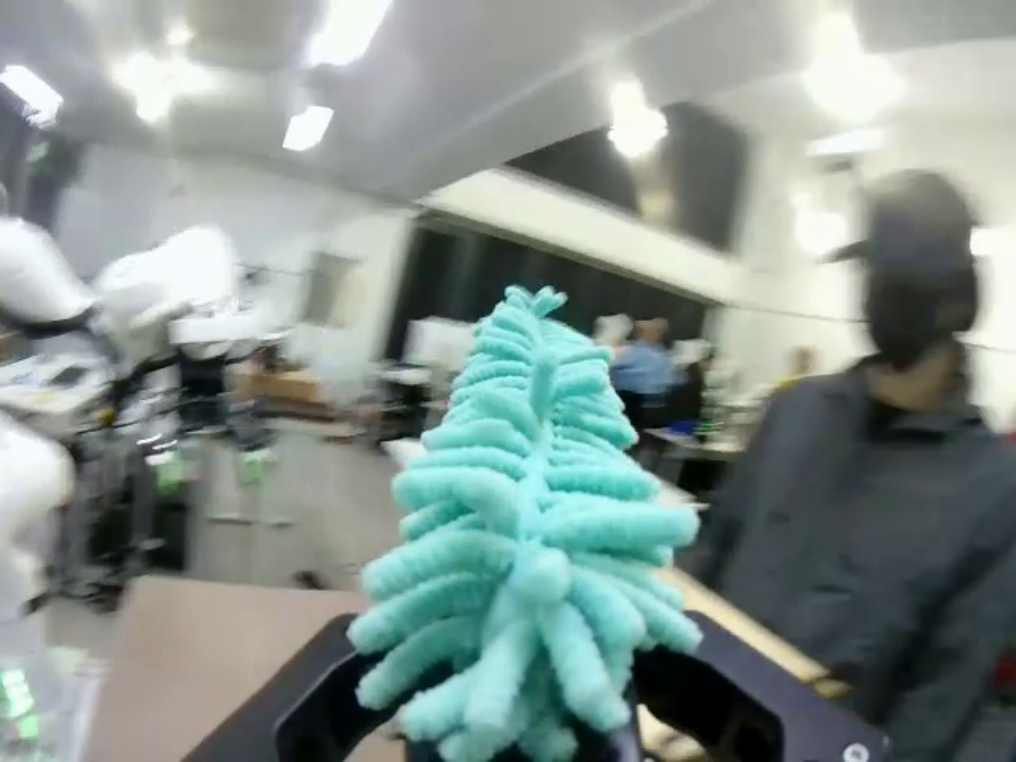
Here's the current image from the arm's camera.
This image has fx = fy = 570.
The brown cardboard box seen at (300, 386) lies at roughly 2426 mm from the camera.
